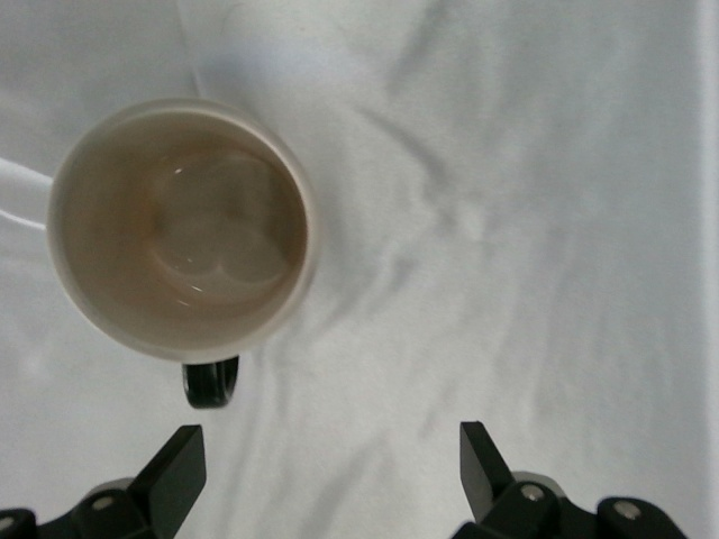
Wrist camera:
- I need the actual distance from the point at (38, 268) to the white mug seen at (180, 229), not the on-screen one. (in inches)
- 3.0 inches
- So how far away from us is the white mug seen at (180, 229) in this picture, in inches?
- 9.2 inches
- How far does the point at (616, 457) lie from the point of view of this shot, in inches?
- 11.7 inches
- Can you tell me whether the point at (38, 268) or the point at (607, 61) is closer to the camera?
- The point at (38, 268)
- Between the point at (616, 457) and the point at (46, 97), how far is it, in inches?
- 16.0 inches
